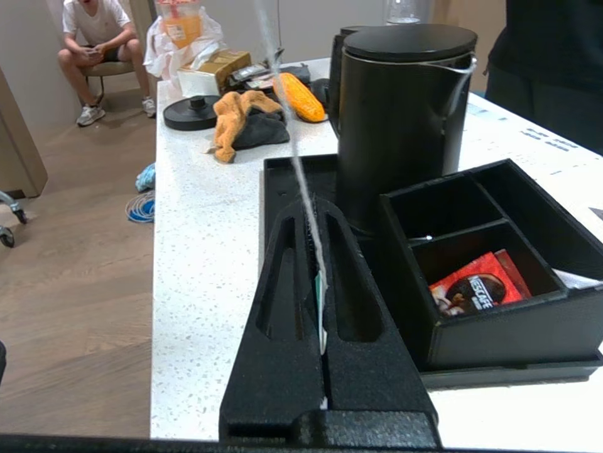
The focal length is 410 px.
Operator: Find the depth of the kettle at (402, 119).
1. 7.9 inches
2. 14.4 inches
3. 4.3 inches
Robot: 2. 14.4 inches
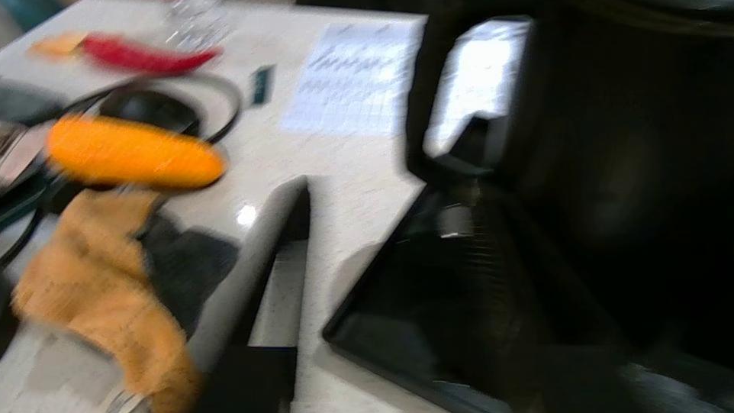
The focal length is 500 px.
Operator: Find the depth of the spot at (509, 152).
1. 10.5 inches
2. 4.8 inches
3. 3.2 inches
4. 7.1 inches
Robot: 1. 10.5 inches
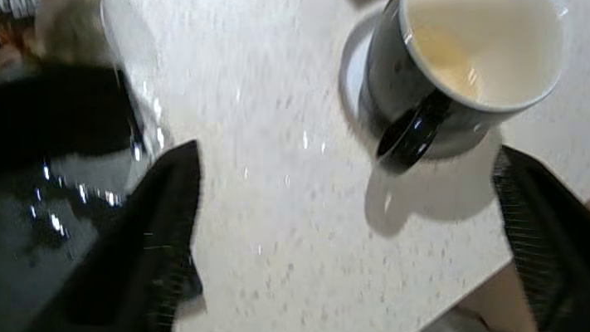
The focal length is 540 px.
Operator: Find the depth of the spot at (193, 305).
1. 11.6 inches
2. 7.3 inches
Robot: 1. 11.6 inches
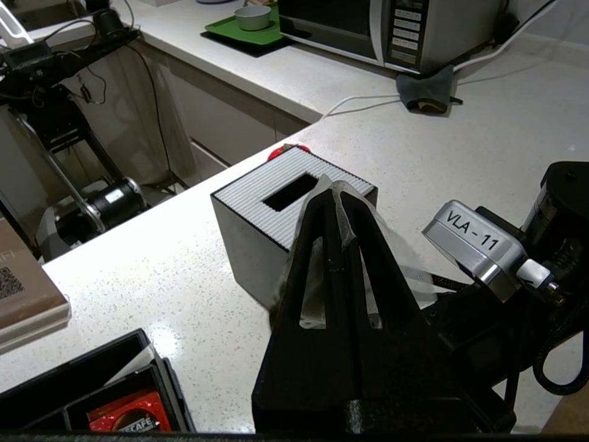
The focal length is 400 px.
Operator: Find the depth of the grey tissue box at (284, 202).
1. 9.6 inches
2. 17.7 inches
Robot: 2. 17.7 inches
